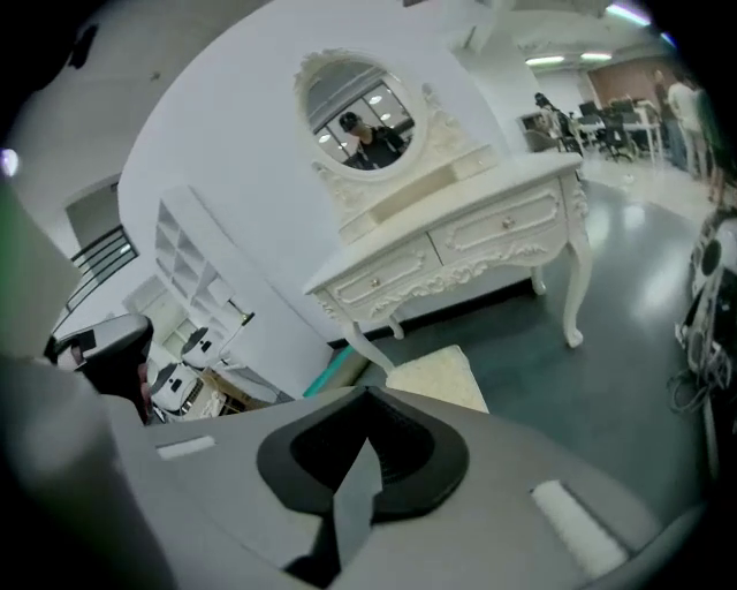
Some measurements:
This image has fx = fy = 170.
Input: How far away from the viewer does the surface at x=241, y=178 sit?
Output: 75.4 cm
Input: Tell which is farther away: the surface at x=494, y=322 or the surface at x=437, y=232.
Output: the surface at x=494, y=322
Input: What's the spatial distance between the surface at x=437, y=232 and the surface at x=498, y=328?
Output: 71.9 cm
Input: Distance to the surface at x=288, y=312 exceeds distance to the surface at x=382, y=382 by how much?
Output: 29.9 cm
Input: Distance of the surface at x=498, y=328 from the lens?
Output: 80.1 cm
